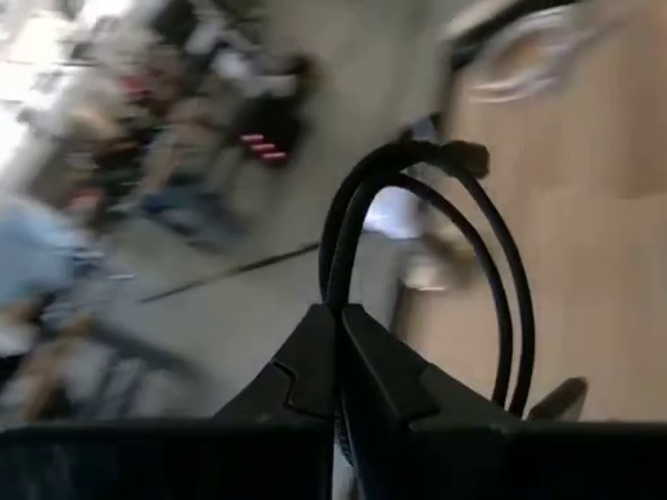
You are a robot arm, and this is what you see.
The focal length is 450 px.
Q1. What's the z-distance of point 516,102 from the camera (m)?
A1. 0.6

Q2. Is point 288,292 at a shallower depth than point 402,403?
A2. no

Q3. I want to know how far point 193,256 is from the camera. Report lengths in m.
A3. 3.5

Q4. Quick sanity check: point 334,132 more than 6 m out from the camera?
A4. no

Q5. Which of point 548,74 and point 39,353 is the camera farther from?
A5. point 39,353

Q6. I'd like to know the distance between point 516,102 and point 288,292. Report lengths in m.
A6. 2.1

